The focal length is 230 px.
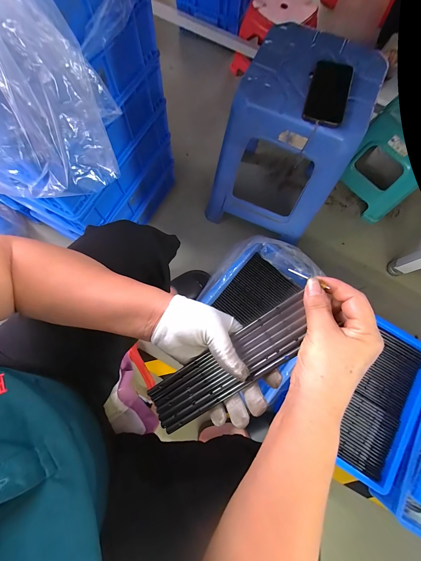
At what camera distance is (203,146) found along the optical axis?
34.94 inches

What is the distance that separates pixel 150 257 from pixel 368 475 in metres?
0.778

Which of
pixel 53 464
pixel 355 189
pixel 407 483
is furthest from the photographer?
pixel 355 189

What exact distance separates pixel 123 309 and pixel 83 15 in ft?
1.394

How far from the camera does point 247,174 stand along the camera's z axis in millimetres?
922

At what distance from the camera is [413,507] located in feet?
1.996

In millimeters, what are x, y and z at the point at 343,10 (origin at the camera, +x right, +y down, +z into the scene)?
(634, -1292, 1109)

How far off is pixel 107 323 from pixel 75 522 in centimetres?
16.3

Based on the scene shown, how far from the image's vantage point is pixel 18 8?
0.244 meters

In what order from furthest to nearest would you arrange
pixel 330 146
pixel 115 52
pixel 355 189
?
pixel 355 189, pixel 330 146, pixel 115 52

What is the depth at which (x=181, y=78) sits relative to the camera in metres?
1.015

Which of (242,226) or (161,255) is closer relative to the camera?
(161,255)

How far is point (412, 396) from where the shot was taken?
0.667m

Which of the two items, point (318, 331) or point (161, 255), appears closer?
point (318, 331)

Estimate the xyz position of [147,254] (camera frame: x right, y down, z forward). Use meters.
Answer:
(-0.111, -0.047, 0.412)

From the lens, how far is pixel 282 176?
90.5 cm

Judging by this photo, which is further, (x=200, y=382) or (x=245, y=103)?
(x=245, y=103)

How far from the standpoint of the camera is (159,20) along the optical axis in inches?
34.46

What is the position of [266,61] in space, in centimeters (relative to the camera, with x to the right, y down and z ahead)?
(11.6, -45.0, 47.7)

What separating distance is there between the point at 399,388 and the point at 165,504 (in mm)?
716

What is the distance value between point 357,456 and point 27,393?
0.786m

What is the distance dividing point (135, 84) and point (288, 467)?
0.663 m

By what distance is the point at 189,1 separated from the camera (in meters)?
0.880
